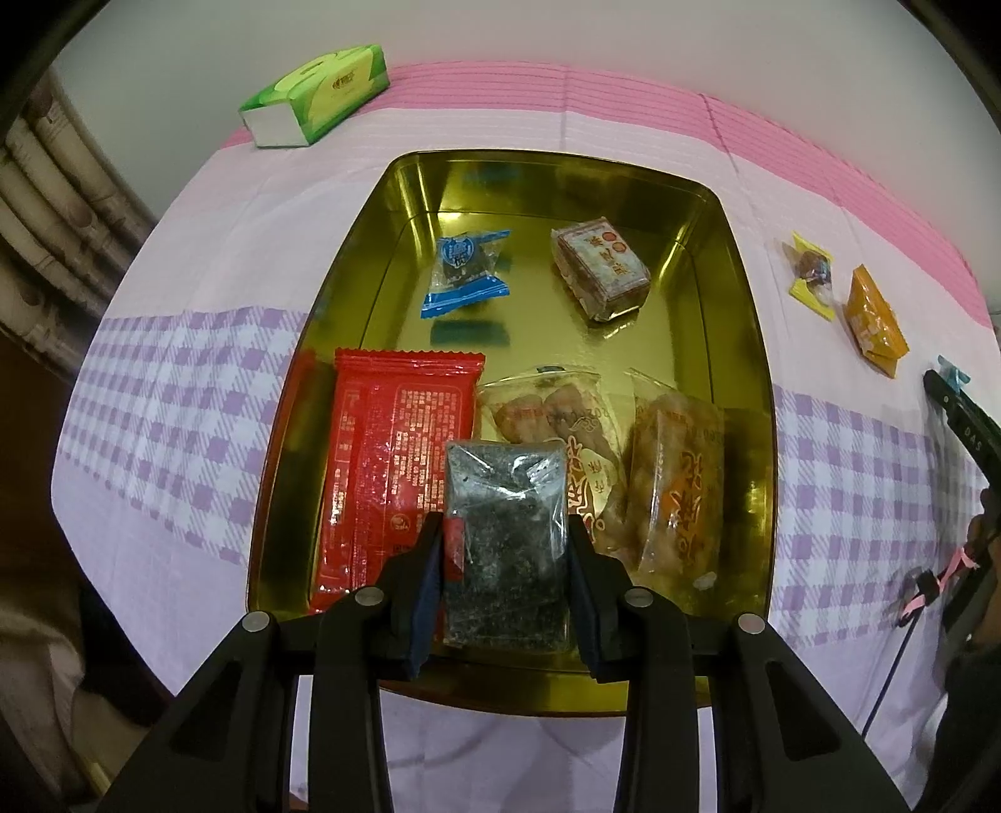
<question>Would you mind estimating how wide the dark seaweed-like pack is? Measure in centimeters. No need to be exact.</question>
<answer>3</answer>
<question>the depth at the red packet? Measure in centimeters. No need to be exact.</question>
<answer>14</answer>
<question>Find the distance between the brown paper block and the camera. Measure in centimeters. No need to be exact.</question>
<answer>17</answer>
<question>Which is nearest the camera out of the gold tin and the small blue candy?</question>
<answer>gold tin</answer>
